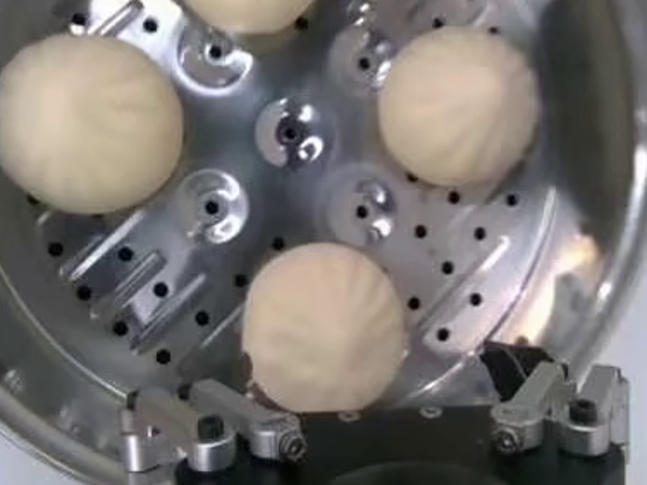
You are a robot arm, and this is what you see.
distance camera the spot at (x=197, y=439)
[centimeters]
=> 14
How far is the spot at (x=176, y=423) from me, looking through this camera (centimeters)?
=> 16
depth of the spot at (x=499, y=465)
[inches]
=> 6
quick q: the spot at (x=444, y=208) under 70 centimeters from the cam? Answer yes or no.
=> yes
